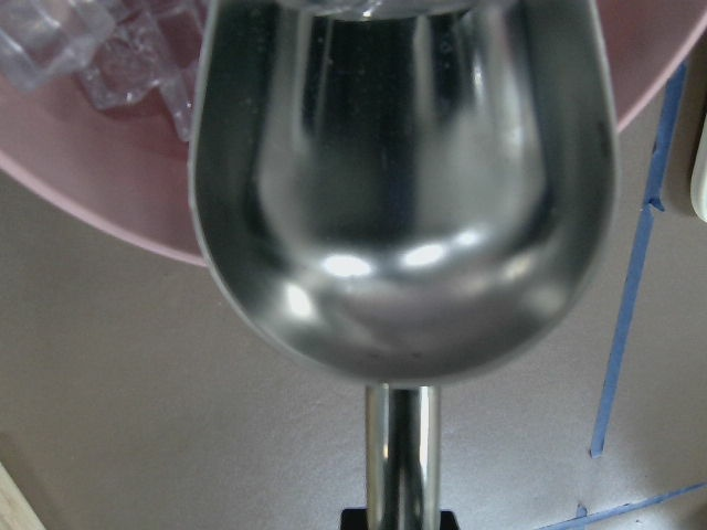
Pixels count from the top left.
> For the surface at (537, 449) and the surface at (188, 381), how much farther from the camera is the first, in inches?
about 3.5 inches
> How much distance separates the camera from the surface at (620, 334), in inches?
about 12.6 inches
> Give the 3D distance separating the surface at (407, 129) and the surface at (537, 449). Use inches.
about 11.8 inches
